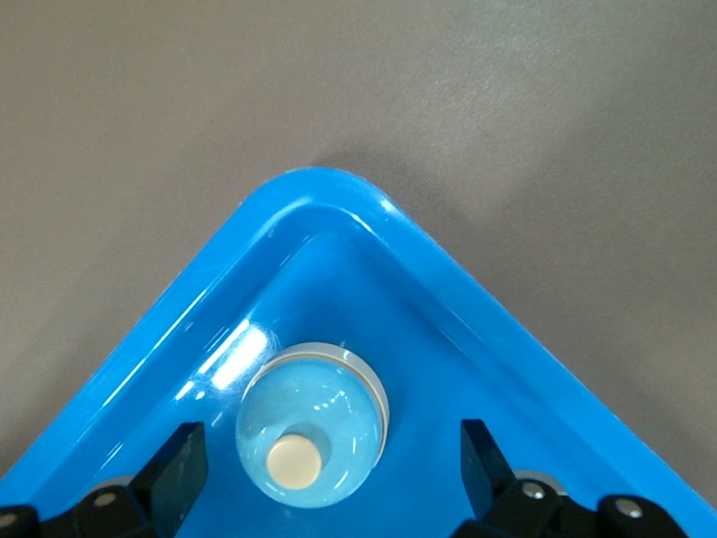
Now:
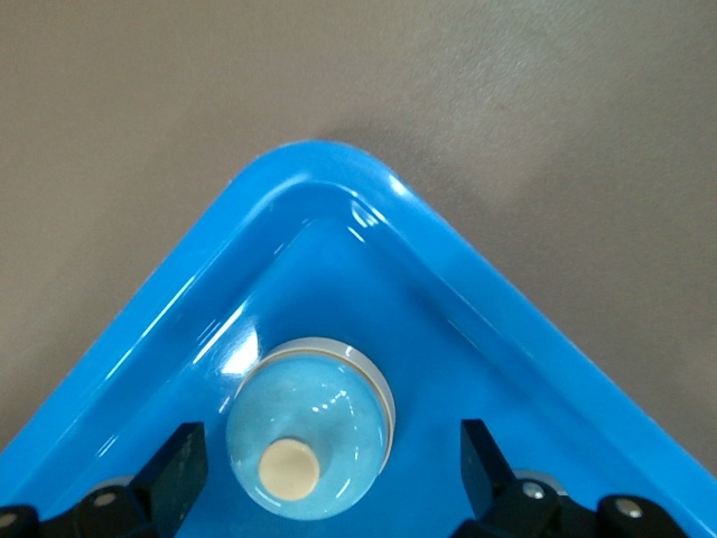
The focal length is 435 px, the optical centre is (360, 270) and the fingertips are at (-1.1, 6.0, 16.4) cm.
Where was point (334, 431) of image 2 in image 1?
[334, 428]
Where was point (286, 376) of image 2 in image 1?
[290, 378]
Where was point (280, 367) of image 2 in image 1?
[285, 369]
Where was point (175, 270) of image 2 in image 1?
[190, 282]
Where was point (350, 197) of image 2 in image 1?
[349, 218]
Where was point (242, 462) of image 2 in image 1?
[251, 456]
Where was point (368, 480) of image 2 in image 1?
[364, 472]
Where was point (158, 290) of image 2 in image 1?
[175, 301]
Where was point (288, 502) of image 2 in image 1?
[292, 492]
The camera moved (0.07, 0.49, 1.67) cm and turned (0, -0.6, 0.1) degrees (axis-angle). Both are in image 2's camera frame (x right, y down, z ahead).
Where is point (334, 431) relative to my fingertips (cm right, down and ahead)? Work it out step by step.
Same point in image 1: (334, 428)
Lens distortion: small
With the camera's turn undone = (334, 428) rotated by (0, 0.6, -0.1) degrees = (339, 428)
Disparity in x = 339 - 334 = 5 px, too small to triangulate
Depth by eye ≈ 14.4 cm
Right of the camera = (x - centre x) · depth / focal length = (334 - 360) · 14.4 / 435 = -0.9 cm
Down from the camera = (y - centre y) · depth / focal length = (431 - 270) · 14.4 / 435 = 5.3 cm
From the fingertips = (right, down, depth) - fingertips = (-0.9, 5.3, 14.4) - (-1.1, 6.0, 16.4) = (0.2, -0.7, -2.0) cm
Would closing now pinch that exact spot? yes
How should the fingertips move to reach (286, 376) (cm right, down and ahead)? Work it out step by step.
Same point in image 1: (290, 378)
Lens distortion: small
With the camera's turn undone = (290, 378) rotated by (0, 0.6, -0.1) degrees = (295, 378)
Disparity in x = 295 - 286 = 9 px, too small to triangulate
Depth by eye ≈ 15.0 cm
Right of the camera = (x - centre x) · depth / focal length = (286 - 360) · 15.0 / 435 = -2.6 cm
Down from the camera = (y - centre y) · depth / focal length = (376 - 270) · 15.0 / 435 = 3.7 cm
From the fingertips = (right, down, depth) - fingertips = (-2.6, 3.7, 15.0) - (-1.1, 6.0, 16.4) = (-1.5, -2.3, -1.4) cm
Would closing now pinch that exact spot? no
